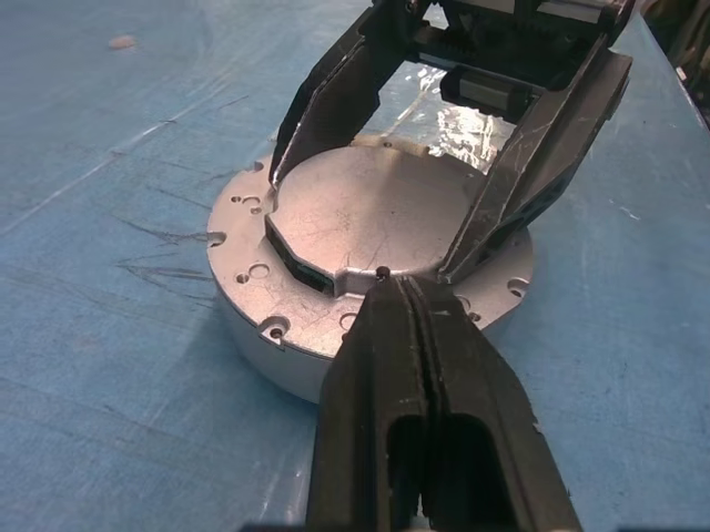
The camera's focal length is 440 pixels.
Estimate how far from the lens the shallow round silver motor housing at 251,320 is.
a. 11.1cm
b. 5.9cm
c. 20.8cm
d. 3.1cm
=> a
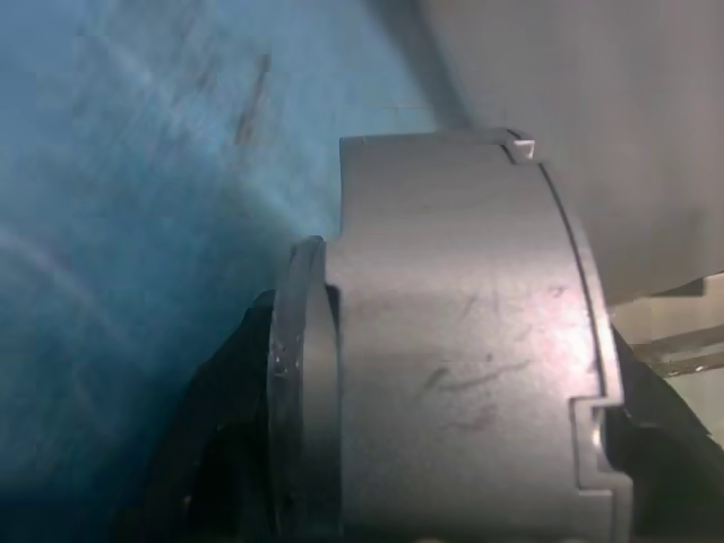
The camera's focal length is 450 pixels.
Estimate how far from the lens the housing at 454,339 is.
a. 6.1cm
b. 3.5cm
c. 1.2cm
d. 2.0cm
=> a
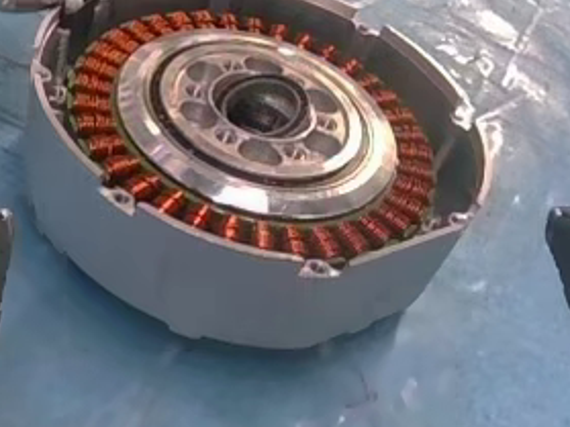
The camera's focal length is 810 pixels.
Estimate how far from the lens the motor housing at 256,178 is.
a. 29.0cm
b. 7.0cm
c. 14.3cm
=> c
